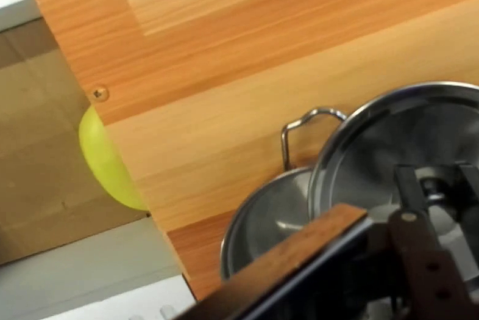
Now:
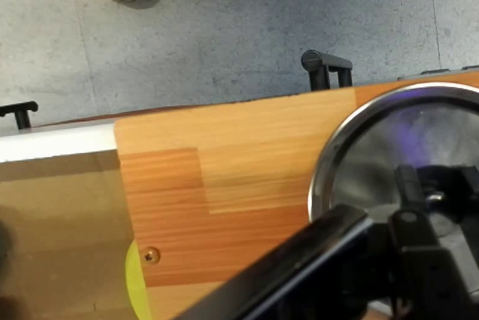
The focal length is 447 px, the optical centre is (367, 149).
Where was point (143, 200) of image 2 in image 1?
[74, 37]
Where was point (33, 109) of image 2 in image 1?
out of view
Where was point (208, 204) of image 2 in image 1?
[141, 26]
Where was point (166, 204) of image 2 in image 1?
[98, 36]
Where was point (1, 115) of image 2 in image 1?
out of view
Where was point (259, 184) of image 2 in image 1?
out of view
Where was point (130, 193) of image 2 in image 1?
[58, 33]
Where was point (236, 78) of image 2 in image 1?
out of view
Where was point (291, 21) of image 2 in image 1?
out of view
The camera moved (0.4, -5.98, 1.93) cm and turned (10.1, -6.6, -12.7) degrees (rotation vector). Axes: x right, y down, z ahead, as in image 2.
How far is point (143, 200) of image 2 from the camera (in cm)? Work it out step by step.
Same point in image 1: (74, 37)
Lens distortion: small
With the camera's turn undone = (74, 37) rotated by (-10.1, 6.6, 12.7) degrees = (171, 72)
Shift in y = 72 − 200 = -128 px
Pixels from centre = 72 − 149 = -77 px
Depth = (focal length × move down − pixels from centre × move ahead) ÷ shift = (447 × (-5.98) − (-77) × 1.93) ÷ (-128) = (-2673.06 − (-148.61)) ÷ (-128) = -2524.45 ÷ (-128) = 19.7 cm
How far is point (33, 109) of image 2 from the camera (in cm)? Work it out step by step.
Same point in image 1: out of view, so can't triangulate
Estimated depth ≈ 80.9 cm
